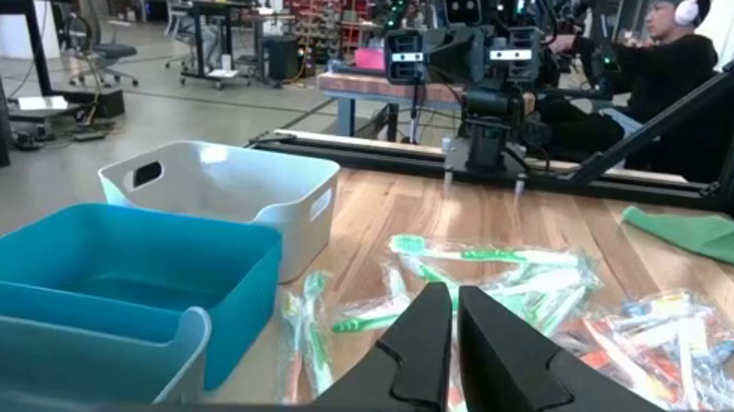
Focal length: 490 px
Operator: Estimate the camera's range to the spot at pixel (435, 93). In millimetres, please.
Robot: about 1700 millimetres
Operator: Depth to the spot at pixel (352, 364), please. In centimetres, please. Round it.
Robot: about 35 centimetres
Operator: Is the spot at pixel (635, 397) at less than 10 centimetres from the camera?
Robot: yes
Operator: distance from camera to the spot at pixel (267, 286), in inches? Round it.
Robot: about 15 inches
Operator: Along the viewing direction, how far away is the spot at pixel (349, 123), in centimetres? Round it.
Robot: about 190 centimetres
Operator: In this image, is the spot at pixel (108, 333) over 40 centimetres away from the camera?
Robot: no
